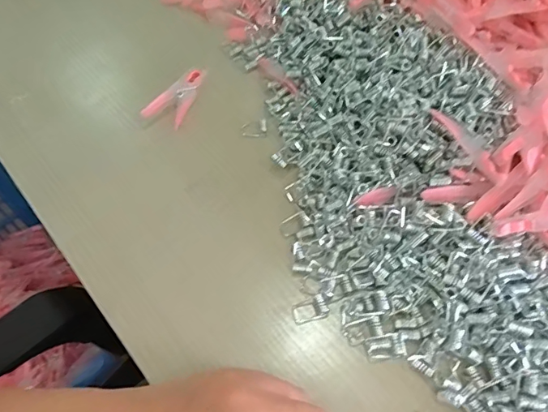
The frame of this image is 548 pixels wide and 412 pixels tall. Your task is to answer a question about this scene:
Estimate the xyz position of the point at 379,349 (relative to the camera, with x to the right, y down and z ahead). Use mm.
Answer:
(68, 92, 293)

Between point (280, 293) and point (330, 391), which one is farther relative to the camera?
point (280, 293)

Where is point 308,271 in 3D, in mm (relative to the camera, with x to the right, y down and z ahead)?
(24, 46, 325)

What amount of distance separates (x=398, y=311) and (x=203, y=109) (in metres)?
0.242

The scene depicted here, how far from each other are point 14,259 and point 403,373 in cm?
76.4

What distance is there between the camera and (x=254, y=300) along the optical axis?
0.319 meters

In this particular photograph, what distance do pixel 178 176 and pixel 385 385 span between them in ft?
0.736

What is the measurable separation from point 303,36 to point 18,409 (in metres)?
0.373

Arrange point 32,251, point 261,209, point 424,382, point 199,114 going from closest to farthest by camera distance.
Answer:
point 424,382 → point 261,209 → point 199,114 → point 32,251

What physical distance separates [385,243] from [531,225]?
96mm

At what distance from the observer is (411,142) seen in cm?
35.0

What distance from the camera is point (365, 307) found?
0.307 m

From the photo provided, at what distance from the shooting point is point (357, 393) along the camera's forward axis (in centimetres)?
28.4

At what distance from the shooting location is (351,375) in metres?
0.289

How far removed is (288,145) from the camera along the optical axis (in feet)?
1.275

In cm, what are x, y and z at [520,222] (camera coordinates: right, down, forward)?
(16.6, 1.1, 30.7)

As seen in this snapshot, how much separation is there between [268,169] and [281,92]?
8.5 centimetres

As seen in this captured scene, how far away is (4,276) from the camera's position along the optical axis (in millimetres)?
788

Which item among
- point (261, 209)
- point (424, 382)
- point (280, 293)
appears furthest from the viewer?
point (261, 209)

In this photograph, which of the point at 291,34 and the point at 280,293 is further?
the point at 291,34

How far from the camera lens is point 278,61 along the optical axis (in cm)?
44.1

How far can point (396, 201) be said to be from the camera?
1.110 ft
